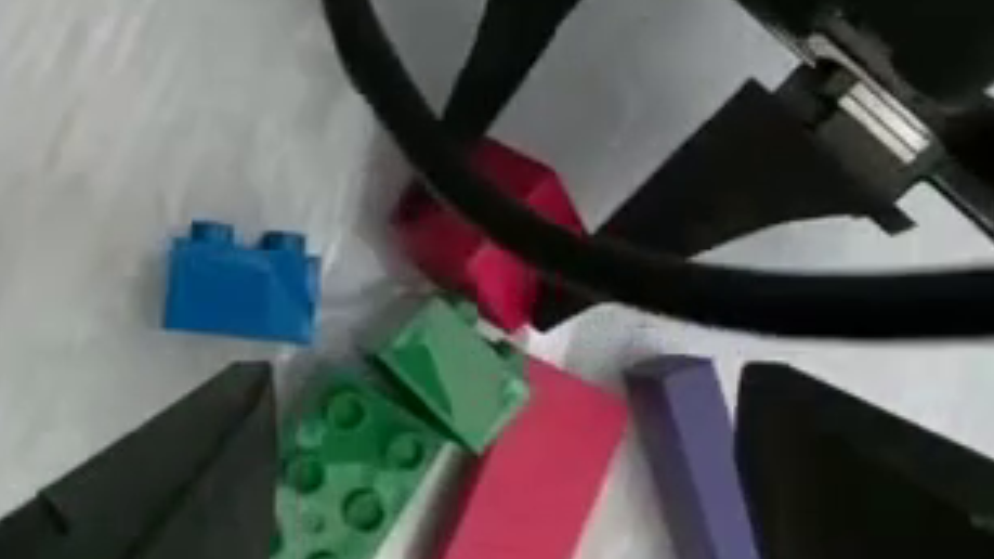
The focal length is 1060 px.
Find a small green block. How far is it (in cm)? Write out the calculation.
Location: (453, 368)
Opposite edges: (408, 321), (513, 418)
Size in the image = √((513 - 408)² + (418 - 321)²) = 143 px
Real size ≈ 3.2 cm
Distance from the camera = focal length · real size / size in the image = 1060 · 3.2 / 143 = 23.7 cm
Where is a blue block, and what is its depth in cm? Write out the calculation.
Location: (245, 287)
Opposite edges: (171, 273), (316, 289)
Size in the image = √((316 - 171)² + (289 - 273)²) = 146 px
Real size ≈ 3.1 cm
Distance from the camera = focal length · real size / size in the image = 1060 · 3.1 / 146 = 22.5 cm
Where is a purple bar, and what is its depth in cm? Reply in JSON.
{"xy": [677, 394], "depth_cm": 25.5}
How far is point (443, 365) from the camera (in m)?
0.231
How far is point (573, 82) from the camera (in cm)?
27.4
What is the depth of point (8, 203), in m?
0.245
